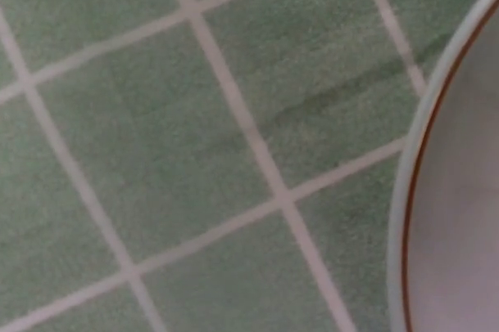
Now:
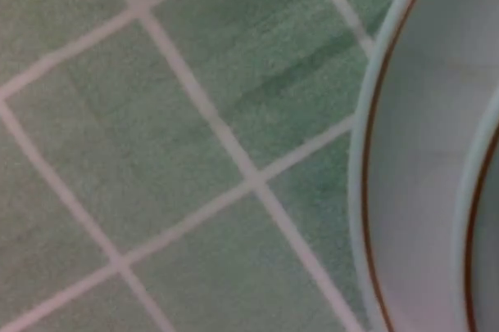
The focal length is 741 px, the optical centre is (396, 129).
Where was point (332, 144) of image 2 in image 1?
[366, 170]
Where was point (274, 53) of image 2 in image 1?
[321, 71]
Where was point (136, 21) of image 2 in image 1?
[186, 24]
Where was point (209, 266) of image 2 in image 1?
[223, 285]
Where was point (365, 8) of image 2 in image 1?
[417, 37]
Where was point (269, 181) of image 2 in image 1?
[297, 202]
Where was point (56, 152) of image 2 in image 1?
[80, 148]
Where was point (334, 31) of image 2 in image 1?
[384, 56]
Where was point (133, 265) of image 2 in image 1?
[144, 276]
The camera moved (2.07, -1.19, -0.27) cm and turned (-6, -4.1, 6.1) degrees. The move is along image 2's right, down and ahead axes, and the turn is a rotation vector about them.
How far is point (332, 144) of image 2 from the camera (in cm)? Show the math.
Match in image 1: (366, 170)
Lens distortion: small
Without the rotation = (366, 170) rotated by (6, 4.1, -6.1) degrees = (419, 93)
Shift in x = 419 - 332 = 87 px
Pixels from centre = 419 - 396 = 23 px
Depth = (focal length * move right - pixels from centre * move ahead) / shift = (741 * 2.07 - 23 * (-0.27)) / 87 = (1533.87 - (-6.21)) / 87 = 1540.08 / 87 = 17.7 cm
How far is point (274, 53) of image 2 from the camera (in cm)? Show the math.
Match in image 1: (321, 71)
Lens distortion: small
Without the rotation = (321, 71) rotated by (6, 4.1, -6.1) degrees = (364, -2)
Shift in x = 364 - 274 = 90 px
Pixels from centre = 364 - 396 = -32 px
Depth = (focal length * move right - pixels from centre * move ahead) / shift = (741 * 2.07 - (-32) * (-0.27)) / 90 = (1533.87 - 8.64) / 90 = 1525.23 / 90 = 16.9 cm
